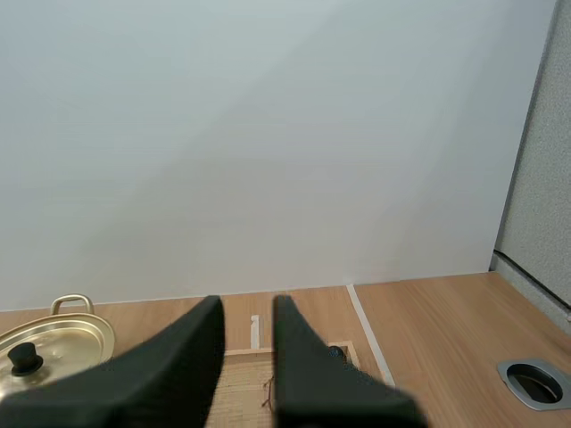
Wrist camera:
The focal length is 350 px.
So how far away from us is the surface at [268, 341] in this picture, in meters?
0.491 meters
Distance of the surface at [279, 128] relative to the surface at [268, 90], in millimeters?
52 millimeters
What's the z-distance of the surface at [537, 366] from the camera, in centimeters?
43.1 centimeters
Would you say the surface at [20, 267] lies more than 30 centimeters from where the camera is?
Yes
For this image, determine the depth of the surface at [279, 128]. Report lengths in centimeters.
47.6 centimeters
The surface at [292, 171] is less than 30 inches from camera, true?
Yes
